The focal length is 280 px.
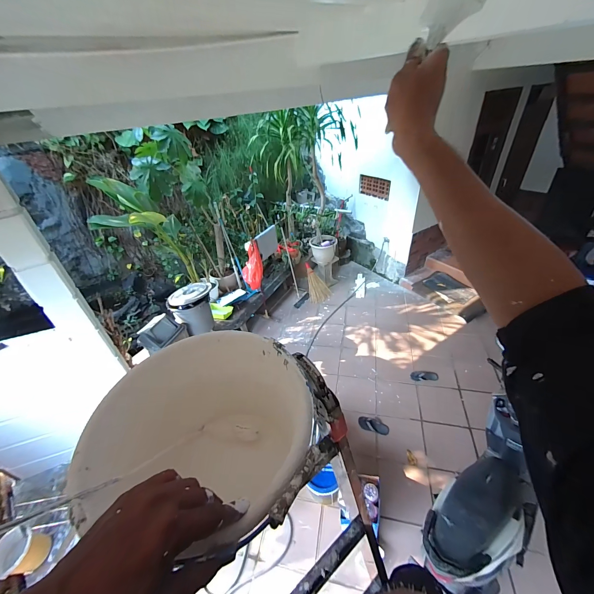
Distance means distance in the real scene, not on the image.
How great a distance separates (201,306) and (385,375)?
1.88 meters

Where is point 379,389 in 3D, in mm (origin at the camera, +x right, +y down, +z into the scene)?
(767, 862, 2588)

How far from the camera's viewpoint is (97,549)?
0.675ft

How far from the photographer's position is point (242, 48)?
2064mm

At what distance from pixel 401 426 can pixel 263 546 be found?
52.55 inches

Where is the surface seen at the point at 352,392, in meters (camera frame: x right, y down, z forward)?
(0.521, 0.899, 2.601)

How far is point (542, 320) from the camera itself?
241 millimetres

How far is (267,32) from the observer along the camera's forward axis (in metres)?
2.00

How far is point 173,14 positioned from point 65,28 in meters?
0.65

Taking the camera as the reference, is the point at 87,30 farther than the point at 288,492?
Yes

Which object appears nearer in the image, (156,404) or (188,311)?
(156,404)

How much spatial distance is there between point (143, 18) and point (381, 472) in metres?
3.48

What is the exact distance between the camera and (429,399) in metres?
2.44

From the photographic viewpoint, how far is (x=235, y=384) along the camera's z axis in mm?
529

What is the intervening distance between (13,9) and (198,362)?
76.31 inches

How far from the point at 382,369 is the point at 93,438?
2.67 metres

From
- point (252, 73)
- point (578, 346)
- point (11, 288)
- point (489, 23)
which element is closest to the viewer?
point (578, 346)

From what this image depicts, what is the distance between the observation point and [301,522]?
75.51 inches

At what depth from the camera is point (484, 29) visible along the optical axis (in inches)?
45.49

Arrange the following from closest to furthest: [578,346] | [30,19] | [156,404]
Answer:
[578,346] < [156,404] < [30,19]

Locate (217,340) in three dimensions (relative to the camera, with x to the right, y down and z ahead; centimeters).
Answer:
(-14.0, 7.6, 48.6)

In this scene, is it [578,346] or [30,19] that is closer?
[578,346]

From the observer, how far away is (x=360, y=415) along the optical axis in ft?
8.01
